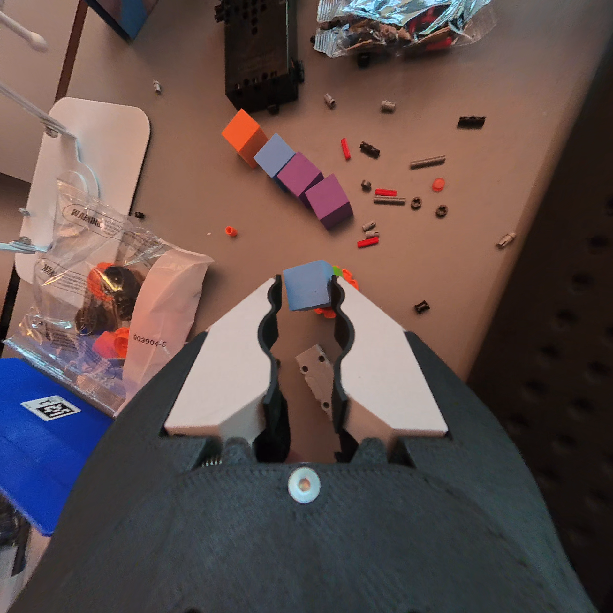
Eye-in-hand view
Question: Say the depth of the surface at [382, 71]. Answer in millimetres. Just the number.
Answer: 200

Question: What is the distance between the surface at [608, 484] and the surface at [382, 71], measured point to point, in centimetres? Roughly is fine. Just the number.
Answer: 30

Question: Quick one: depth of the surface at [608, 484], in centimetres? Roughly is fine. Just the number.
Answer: 14

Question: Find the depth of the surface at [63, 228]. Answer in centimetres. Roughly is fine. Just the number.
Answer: 26

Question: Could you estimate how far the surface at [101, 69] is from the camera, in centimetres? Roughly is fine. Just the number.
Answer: 29

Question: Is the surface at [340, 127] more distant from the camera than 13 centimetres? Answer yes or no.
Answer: yes

